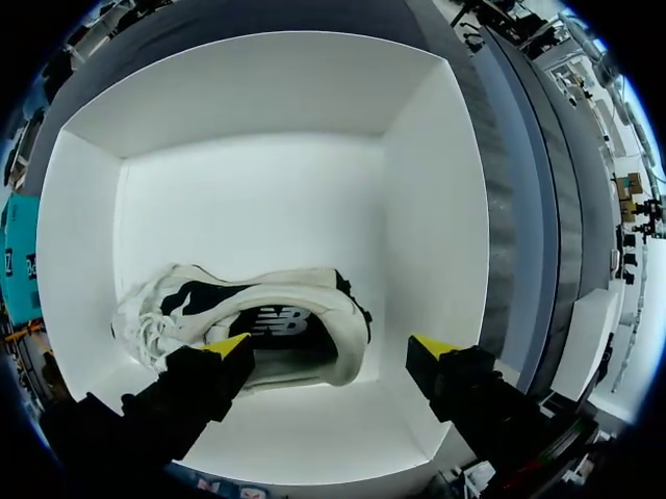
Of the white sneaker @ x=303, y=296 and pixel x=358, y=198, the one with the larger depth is pixel x=358, y=198.
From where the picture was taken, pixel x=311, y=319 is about 0.182 m away.
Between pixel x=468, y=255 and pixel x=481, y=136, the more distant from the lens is pixel x=481, y=136.
